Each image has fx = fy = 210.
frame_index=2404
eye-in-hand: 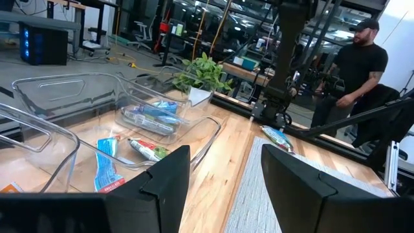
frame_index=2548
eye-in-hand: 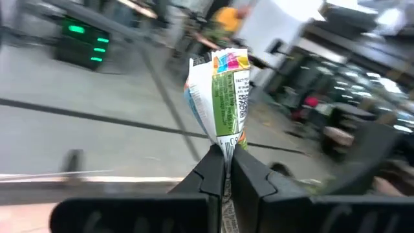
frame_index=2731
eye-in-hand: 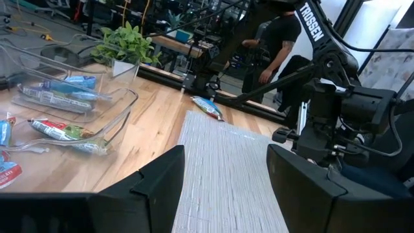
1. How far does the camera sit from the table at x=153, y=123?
Close to 47.5 cm.
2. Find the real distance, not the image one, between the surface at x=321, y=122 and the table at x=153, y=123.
Somewhere around 35.5 cm.
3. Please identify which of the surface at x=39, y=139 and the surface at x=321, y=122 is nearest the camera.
Should be the surface at x=39, y=139.
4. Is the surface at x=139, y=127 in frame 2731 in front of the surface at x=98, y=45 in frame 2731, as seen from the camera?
yep
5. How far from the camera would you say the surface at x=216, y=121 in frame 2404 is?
62.3 cm, roughly.
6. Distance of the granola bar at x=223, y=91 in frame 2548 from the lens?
The granola bar at x=223, y=91 in frame 2548 sits about 9.8 cm away.
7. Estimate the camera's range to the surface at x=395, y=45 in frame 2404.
It's about 313.1 cm away.
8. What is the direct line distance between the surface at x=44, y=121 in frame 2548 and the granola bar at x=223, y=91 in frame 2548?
Close to 185.9 cm.
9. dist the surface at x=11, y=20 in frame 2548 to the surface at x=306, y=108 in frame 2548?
About 522.1 cm, straight-line.
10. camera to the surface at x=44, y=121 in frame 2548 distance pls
Its depth is about 151.2 cm.
